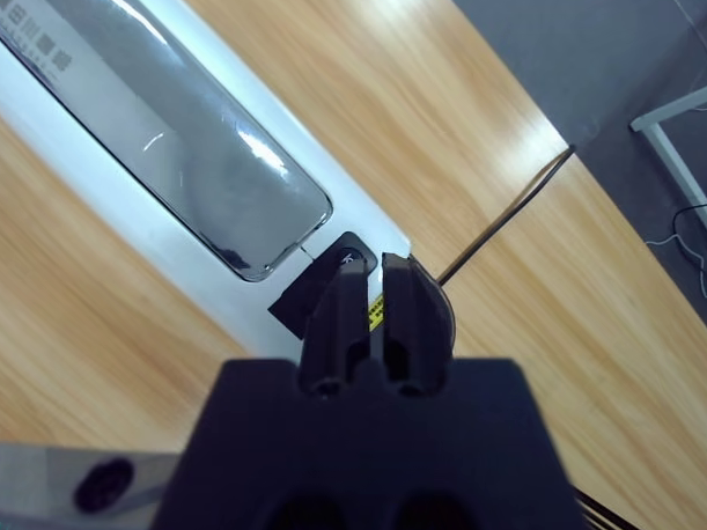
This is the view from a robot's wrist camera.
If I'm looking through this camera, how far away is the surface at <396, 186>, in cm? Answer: Maybe 38.6 cm.
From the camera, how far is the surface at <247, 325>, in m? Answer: Maybe 0.147 m.
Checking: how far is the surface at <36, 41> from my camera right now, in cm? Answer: About 13.4 cm from the camera.
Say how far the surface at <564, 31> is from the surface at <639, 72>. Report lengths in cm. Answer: Just about 40.3 cm.
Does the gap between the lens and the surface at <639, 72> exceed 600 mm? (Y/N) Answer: Y
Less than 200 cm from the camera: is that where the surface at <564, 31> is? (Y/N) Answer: Y
